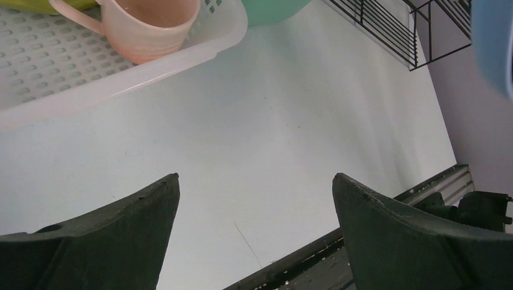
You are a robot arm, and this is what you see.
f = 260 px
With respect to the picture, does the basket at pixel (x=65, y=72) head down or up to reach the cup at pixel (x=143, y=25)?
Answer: Up.
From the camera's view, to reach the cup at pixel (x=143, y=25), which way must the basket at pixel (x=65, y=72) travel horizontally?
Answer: Right.
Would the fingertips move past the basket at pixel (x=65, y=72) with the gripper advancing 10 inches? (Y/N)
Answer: Y.
